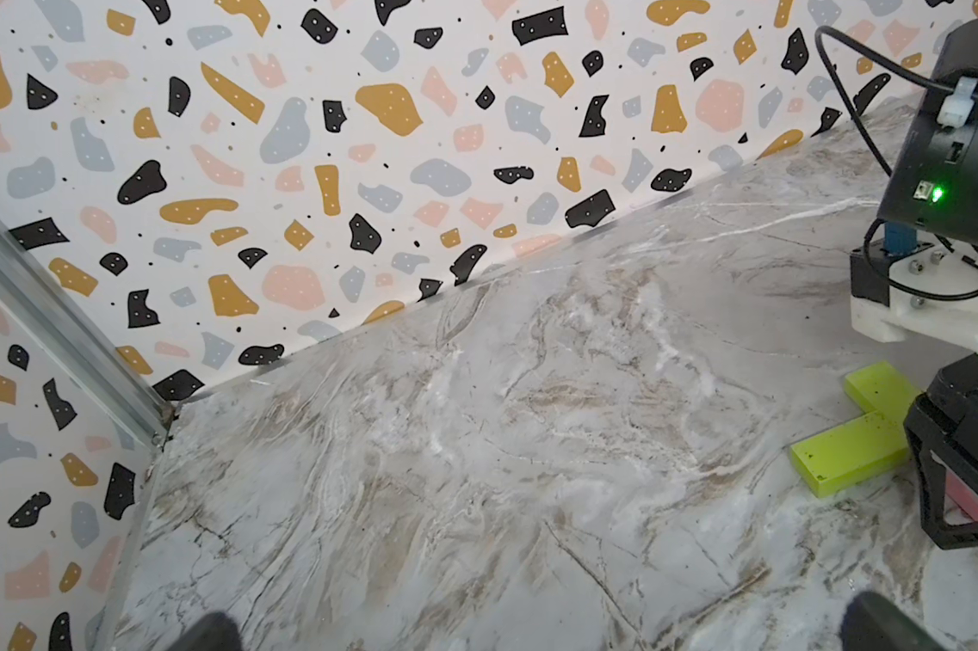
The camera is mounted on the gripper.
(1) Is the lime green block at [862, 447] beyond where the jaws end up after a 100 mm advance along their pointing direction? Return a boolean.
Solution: true
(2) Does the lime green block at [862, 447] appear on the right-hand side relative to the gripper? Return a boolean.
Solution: true
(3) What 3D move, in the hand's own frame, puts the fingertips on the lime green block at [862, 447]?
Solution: right: 200 mm, down: 133 mm, forward: 206 mm
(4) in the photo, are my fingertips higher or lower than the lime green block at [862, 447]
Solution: lower
